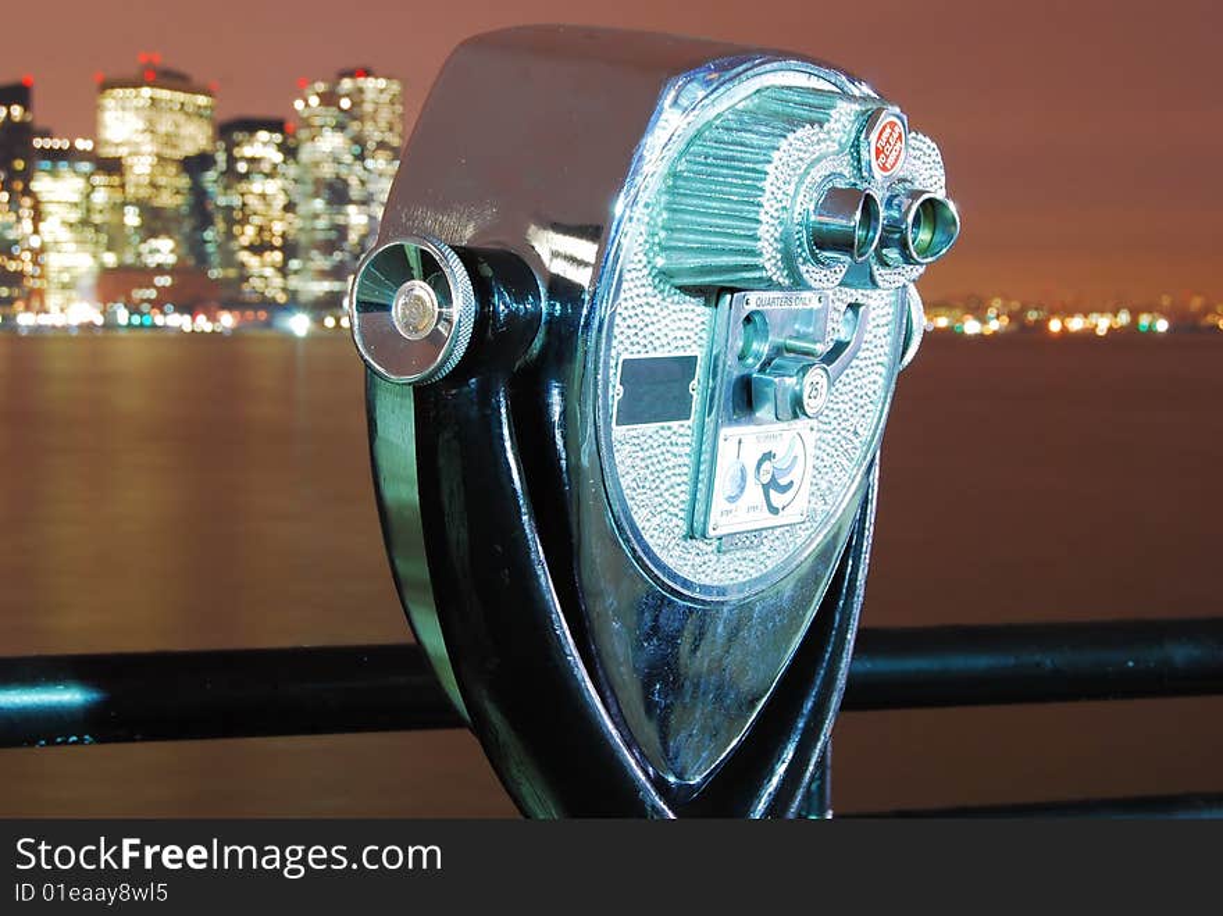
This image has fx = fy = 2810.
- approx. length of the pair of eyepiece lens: 0.3 ft.
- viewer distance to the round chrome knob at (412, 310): 6.2 ft.
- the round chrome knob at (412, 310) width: 0.3 ft.
